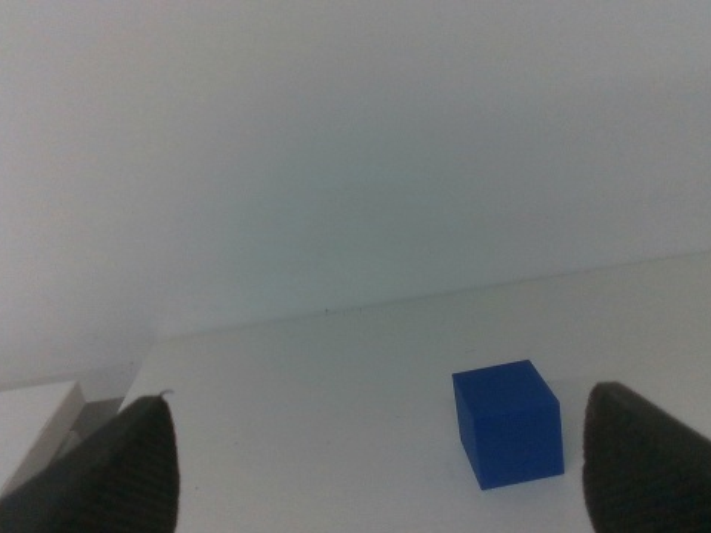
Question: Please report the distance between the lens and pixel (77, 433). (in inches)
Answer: 22.9 in

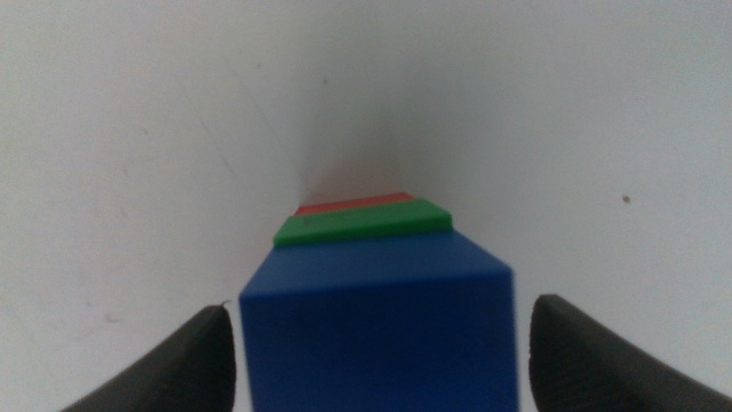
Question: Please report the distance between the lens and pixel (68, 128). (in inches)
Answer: 8.9 in

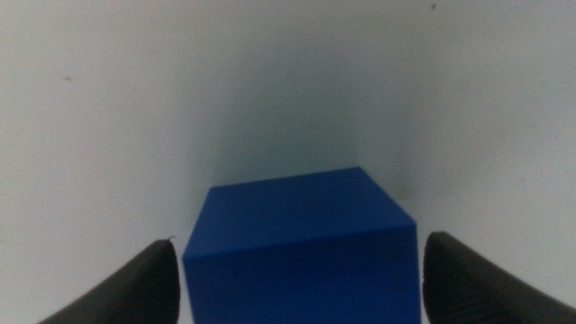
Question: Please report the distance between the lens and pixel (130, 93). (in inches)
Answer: 5.1 in

